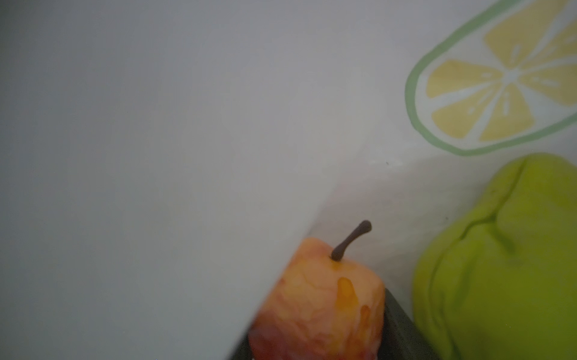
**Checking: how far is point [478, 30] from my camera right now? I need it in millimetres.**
About 118 mm.

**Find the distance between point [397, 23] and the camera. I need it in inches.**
5.3 in or so.

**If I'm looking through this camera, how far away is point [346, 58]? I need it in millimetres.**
That's 140 mm.

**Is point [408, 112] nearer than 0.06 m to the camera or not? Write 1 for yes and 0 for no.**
0

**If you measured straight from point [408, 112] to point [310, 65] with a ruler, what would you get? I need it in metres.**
Roughly 0.076 m.

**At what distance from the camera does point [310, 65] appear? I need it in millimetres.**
Around 149 mm.

